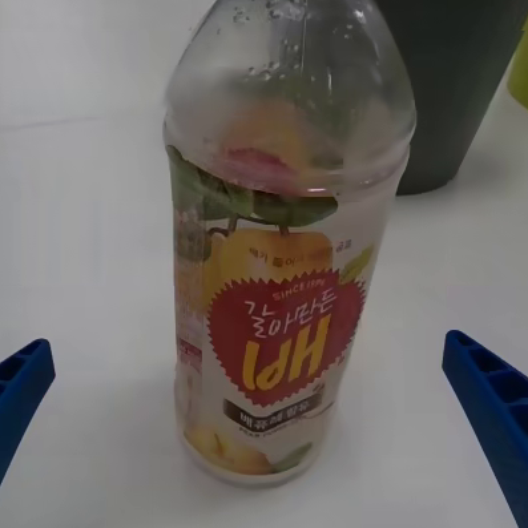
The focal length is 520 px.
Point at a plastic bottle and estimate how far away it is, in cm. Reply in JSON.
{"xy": [287, 137], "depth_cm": 11.8}
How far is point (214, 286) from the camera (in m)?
0.149
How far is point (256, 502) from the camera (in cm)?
20.1
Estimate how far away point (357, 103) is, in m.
0.120
